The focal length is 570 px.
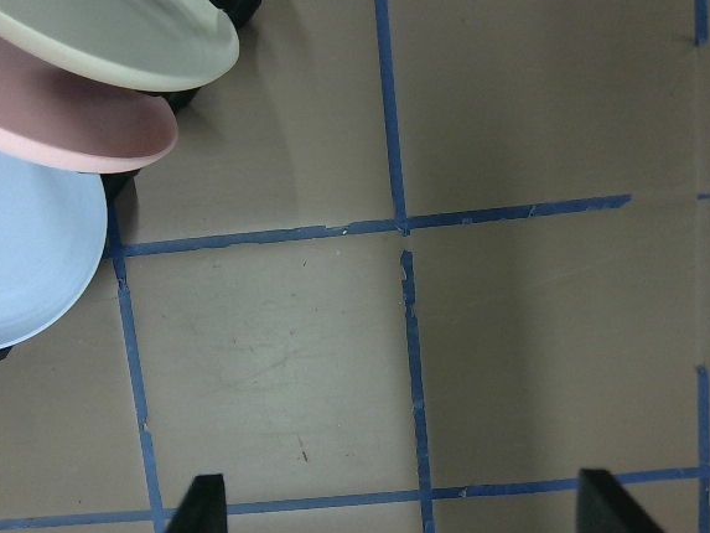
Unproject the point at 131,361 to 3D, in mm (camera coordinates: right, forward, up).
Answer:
(-194, 497, -83)

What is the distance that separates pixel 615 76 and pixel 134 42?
0.353 meters

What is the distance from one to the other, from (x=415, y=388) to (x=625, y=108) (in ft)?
0.926

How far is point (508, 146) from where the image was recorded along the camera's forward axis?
1.522 feet

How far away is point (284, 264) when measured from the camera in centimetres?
48.2

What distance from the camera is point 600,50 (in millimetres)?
452

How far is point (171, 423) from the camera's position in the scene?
50.3cm

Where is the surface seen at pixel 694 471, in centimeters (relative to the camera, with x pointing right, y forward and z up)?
(29.4, 49.4, -17.8)

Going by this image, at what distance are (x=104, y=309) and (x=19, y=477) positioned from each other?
18.0 cm

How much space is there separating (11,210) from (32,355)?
12.8 cm

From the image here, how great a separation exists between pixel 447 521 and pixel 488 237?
0.835 feet

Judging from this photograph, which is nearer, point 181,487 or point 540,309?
point 540,309

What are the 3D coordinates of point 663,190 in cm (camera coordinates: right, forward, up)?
(24.6, 46.1, 6.1)

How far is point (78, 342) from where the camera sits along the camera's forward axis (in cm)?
49.7

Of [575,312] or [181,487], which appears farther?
[181,487]

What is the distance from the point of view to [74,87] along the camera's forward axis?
354 mm

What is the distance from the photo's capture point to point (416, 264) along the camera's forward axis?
0.479m

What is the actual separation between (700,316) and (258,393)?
1.234 feet

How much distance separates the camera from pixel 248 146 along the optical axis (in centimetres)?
47.0

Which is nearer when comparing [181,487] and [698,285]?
[698,285]

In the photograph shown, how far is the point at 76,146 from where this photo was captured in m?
0.316
